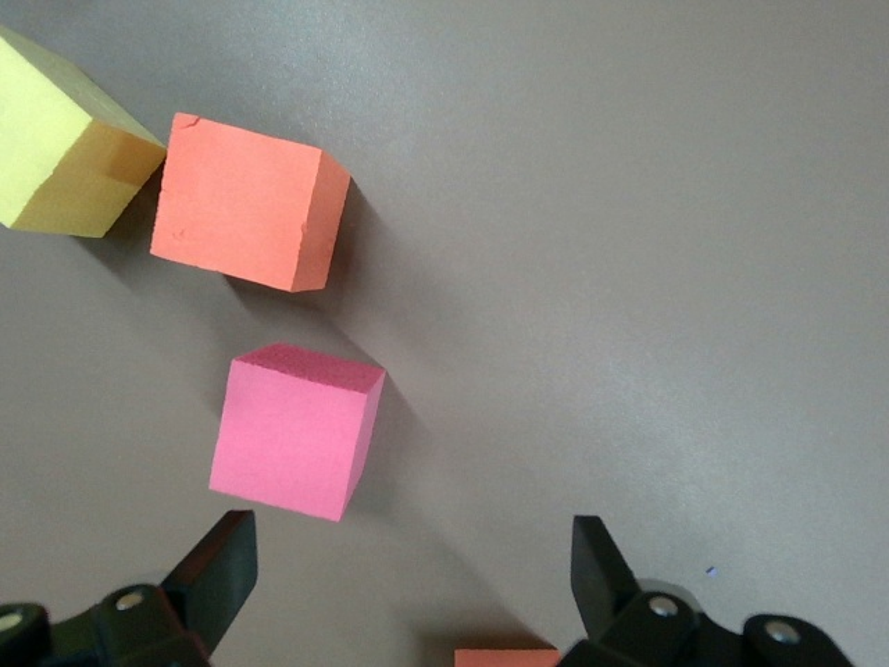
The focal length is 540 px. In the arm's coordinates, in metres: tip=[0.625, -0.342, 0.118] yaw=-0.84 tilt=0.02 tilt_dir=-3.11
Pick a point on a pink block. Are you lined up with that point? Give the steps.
Pink block: pixel (300, 406)
Spot straight below the gripper: (433, 431)
Gap right in the picture ≈ -0.053 m
Gap up in the picture ≈ 0.028 m
Picture right, in the arm's axes = (cos(yaw), sin(yaw)) = (cos(-0.84), sin(-0.84)) = (0.667, -0.745)
Picture up, in the arm's axes = (-sin(yaw), cos(yaw)) = (0.745, 0.667)
Move = gap right × picture right + gap up × picture up = -0.053 × (0.667, -0.745) + 0.028 × (0.745, 0.667) = (-0.014, 0.058) m
New position = tip + move = (0.625, -0.342) + (-0.014, 0.058) = (0.611, -0.284) m
Length of the move = √((-0.014)² + 0.058²) = 0.060 m
Lined up (within 0.02 m)? 0.060 ≥ 0.02, so no
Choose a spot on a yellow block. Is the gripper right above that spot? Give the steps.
Yellow block: pixel (78, 159)
Spot straight below the gripper: (433, 431)
Gap right in the picture ≈ -0.144 m
Gap up in the picture ≈ 0.134 m
Picture right, in the arm's axes = (cos(yaw), sin(yaw)) = (cos(-0.84), sin(-0.84)) = (0.667, -0.745)
Picture up, in the arm's axes = (-sin(yaw), cos(yaw)) = (0.745, 0.667)
Move = gap right × picture right + gap up × picture up = -0.144 × (0.667, -0.745) + 0.134 × (0.745, 0.667) = (0.004, 0.197) m
New position = tip + move = (0.625, -0.342) + (0.004, 0.197) = (0.629, -0.145) m
Length of the move = √(0.004² + 0.197²) = 0.197 m
Lined up (within 0.02 m)? 0.197 ≥ 0.02, so no
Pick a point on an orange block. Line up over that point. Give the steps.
Orange block: pixel (252, 202)
Spot straight below the gripper: (433, 431)
Gap right in the picture ≈ -0.068 m
Gap up in the picture ≈ 0.113 m
Picture right, in the arm's axes = (cos(yaw), sin(yaw)) = (cos(-0.84), sin(-0.84)) = (0.667, -0.745)
Picture up, in the arm's axes = (-sin(yaw), cos(yaw)) = (0.745, 0.667)
Move = gap right × picture right + gap up × picture up = -0.068 × (0.667, -0.745) + 0.113 × (0.745, 0.667) = (0.039, 0.126) m
New position = tip + move = (0.625, -0.342) + (0.039, 0.126) = (0.664, -0.216) m
Length of the move = √(0.039² + 0.126²) = 0.132 m
Lined up before moving (within 0.02 m)? 0.132 ≥ 0.02, so no
